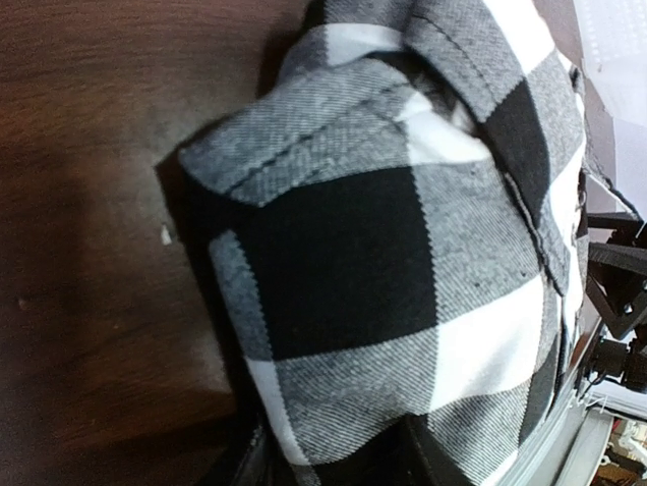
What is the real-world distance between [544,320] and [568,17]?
399mm

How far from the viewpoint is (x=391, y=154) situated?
0.207 feet

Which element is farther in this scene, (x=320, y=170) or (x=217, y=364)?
(x=217, y=364)

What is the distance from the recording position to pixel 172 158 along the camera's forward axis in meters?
0.073

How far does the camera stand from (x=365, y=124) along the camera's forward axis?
0.062m

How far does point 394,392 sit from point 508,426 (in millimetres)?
51

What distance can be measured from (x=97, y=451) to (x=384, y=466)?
2.98 inches

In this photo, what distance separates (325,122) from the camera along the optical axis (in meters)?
0.061

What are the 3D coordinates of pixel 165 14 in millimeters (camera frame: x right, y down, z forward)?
(-39, -57, 66)

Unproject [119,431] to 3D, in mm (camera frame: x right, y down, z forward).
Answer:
(-53, 48, 69)

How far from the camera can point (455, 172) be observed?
6.7 cm

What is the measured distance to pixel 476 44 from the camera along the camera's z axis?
0.204 ft

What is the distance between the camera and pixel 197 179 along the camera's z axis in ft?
0.217

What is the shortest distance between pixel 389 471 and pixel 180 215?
0.271 ft

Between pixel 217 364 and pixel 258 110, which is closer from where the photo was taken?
pixel 258 110

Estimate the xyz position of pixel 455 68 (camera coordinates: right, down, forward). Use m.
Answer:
(0.028, -0.037, 0.063)

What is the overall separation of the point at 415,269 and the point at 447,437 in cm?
5.0

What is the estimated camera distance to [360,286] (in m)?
0.065

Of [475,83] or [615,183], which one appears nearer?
[475,83]

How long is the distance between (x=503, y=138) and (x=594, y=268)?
0.764 ft

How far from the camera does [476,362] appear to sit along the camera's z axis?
3.06 inches
